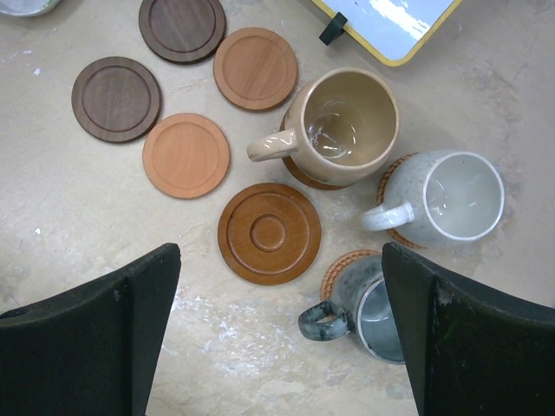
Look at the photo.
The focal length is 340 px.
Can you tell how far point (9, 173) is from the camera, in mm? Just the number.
346
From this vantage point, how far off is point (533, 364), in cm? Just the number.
6.0
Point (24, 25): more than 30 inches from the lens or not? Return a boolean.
False
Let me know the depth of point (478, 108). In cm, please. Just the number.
39.4
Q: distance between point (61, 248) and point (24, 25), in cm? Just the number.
23.2
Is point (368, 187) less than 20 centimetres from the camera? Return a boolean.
False
